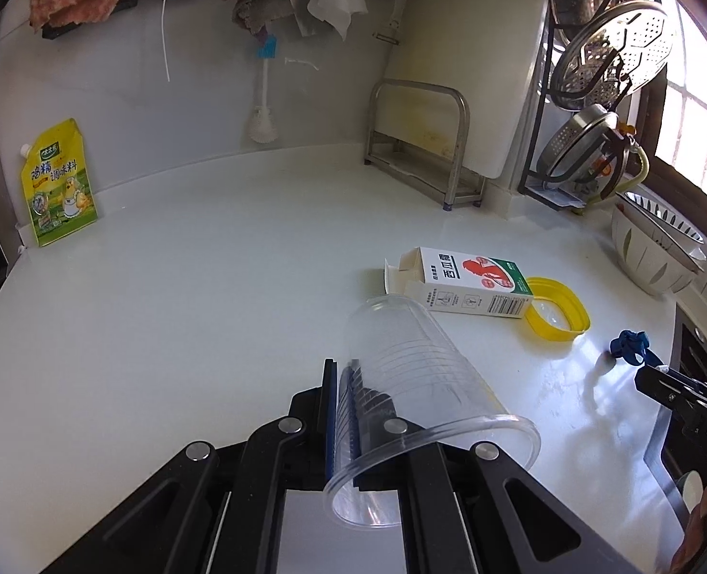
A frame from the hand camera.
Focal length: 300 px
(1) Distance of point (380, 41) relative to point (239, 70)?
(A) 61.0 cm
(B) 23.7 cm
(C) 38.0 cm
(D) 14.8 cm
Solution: B
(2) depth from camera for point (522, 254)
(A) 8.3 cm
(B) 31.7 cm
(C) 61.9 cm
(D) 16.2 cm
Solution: B
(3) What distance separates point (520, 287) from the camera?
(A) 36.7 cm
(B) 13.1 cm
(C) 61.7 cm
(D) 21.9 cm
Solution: D
